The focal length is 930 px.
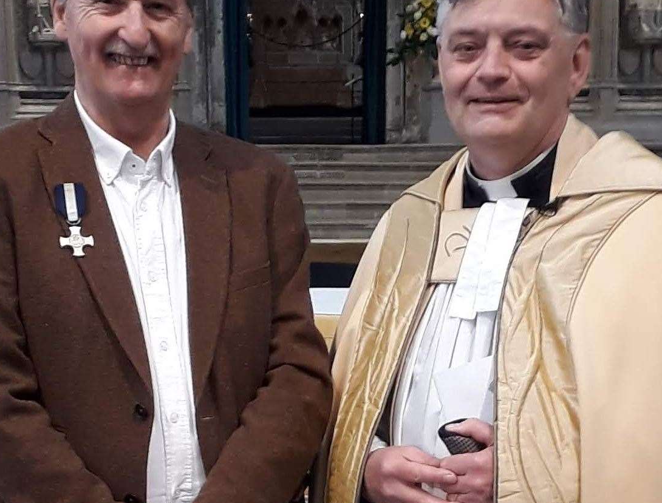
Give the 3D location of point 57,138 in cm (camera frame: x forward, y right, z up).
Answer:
(144, -41, 17)

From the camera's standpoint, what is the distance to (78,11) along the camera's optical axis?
4.52 ft

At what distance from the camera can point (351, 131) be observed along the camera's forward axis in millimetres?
12639

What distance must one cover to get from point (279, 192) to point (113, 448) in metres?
0.47

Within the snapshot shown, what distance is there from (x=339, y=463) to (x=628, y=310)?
55 centimetres

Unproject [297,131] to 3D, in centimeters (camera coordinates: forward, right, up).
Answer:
(1282, -46, 164)

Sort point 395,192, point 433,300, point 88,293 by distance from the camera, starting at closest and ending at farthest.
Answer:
point 88,293 < point 433,300 < point 395,192

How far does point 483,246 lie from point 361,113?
12.6m

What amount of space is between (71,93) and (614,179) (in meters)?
0.89

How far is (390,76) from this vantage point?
9.40 meters

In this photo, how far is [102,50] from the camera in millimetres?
1365

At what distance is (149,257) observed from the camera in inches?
55.7

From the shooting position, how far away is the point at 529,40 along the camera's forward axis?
1.48m

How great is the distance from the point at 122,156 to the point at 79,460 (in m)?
0.45

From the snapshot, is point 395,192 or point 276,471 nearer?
point 276,471

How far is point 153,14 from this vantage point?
4.54 ft

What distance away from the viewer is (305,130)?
12898 millimetres

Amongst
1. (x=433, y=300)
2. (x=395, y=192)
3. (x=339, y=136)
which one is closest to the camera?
(x=433, y=300)

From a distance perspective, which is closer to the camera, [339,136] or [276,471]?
[276,471]

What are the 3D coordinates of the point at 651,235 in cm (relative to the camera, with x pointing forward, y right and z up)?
(144, 50, 2)

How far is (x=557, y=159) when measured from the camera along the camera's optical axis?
61.4 inches

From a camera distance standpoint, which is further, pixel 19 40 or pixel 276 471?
pixel 19 40

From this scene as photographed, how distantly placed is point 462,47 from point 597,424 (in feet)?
2.09
